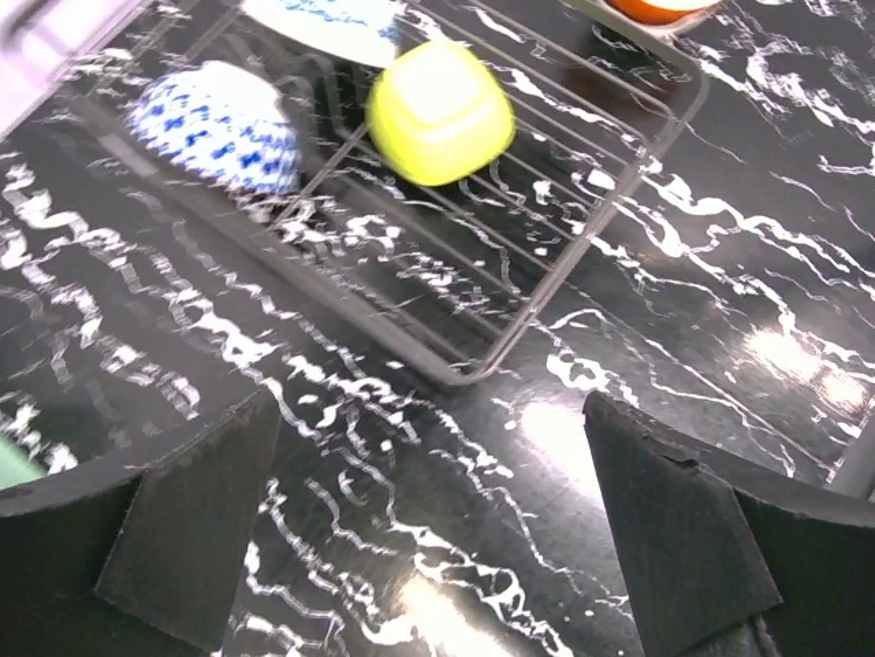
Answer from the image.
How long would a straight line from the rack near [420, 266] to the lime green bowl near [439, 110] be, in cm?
11.5 cm.

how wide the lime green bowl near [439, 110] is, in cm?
9.9 cm.

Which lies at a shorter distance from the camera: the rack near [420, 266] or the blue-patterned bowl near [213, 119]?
The blue-patterned bowl.

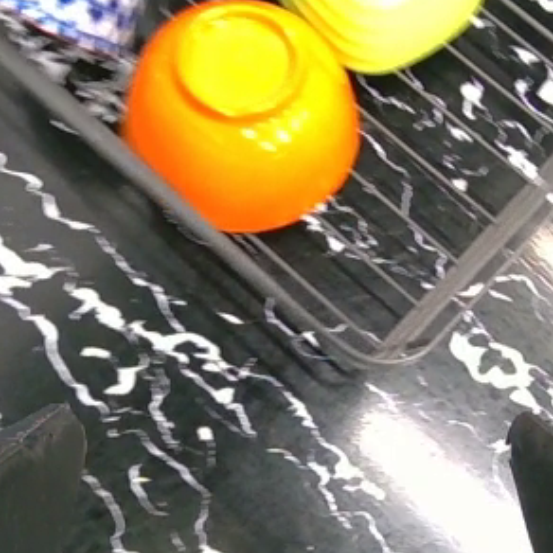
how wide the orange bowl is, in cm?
10.9 cm.

